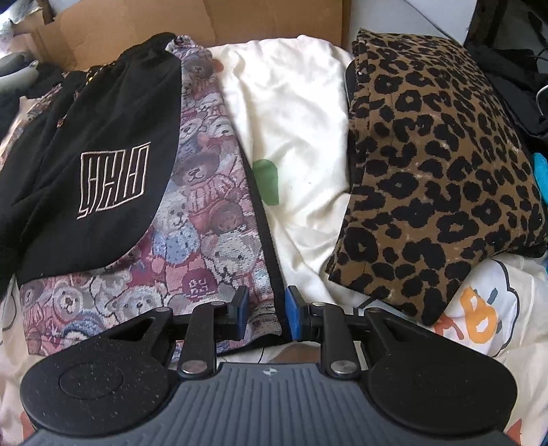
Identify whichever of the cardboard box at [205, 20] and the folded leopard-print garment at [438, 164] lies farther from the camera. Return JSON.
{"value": "cardboard box"}
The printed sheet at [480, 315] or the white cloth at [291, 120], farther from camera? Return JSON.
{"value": "white cloth"}
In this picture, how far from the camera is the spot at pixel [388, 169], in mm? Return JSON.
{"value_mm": 182}
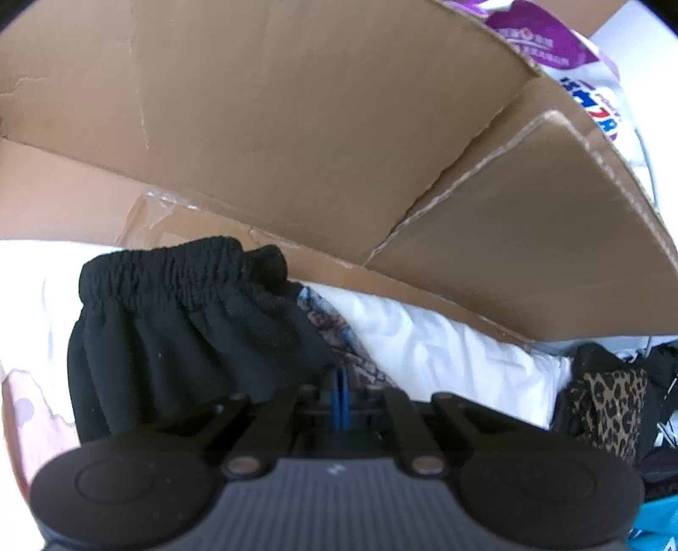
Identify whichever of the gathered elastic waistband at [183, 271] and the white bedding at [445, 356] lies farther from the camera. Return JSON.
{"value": "white bedding"}
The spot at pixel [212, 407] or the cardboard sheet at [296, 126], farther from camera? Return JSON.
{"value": "cardboard sheet at [296, 126]"}
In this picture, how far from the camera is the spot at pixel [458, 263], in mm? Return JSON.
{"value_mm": 211}
